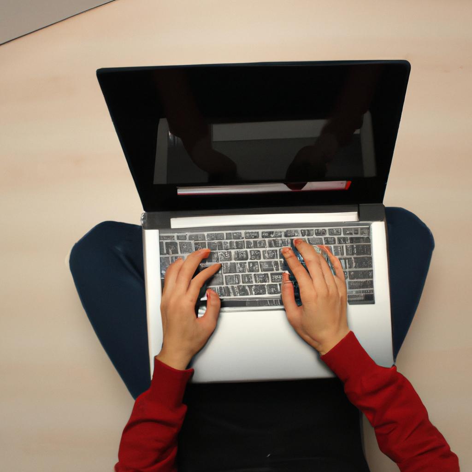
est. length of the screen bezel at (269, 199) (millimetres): 334
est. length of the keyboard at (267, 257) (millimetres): 271
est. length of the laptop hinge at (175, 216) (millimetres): 283
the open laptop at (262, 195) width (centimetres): 31.7
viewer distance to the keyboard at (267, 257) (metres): 0.637
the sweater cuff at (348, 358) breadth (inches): 2.7
